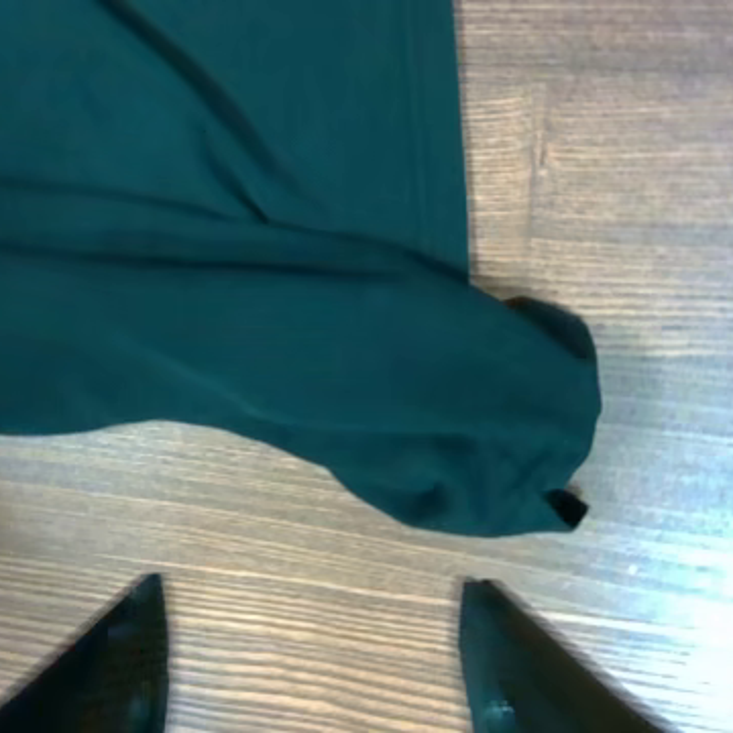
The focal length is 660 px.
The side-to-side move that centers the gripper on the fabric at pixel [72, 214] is 11.7 centimetres to the left.
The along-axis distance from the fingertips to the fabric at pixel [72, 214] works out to 22.4 centimetres.
